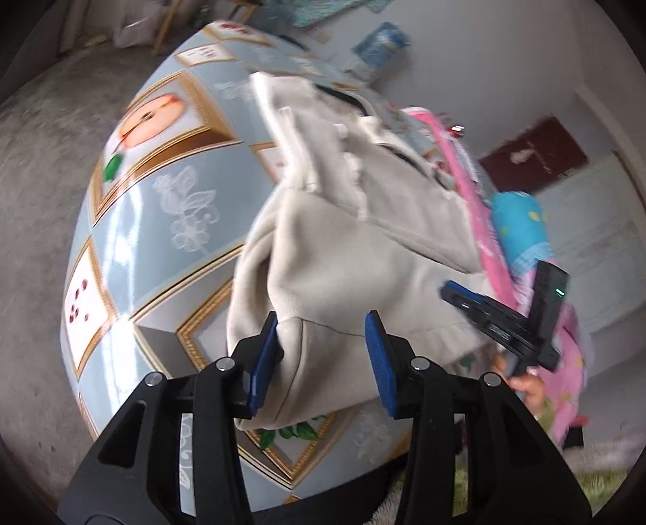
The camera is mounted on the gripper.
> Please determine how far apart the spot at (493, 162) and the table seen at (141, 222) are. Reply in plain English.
The distance separating the spot at (493, 162) and the table seen at (141, 222) is roughly 3494 mm.
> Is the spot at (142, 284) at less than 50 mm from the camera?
nope
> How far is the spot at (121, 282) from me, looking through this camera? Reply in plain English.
The camera is separated from the spot at (121, 282) by 99 mm.
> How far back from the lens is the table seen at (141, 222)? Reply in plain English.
Relative to the camera, the table seen at (141, 222) sits at a depth of 114 mm.
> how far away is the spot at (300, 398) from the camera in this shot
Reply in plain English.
The spot at (300, 398) sits 103 mm from the camera.
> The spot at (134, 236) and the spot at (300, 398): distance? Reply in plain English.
The actual distance between the spot at (134, 236) and the spot at (300, 398) is close to 123 mm.
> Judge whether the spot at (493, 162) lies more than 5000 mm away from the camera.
nope
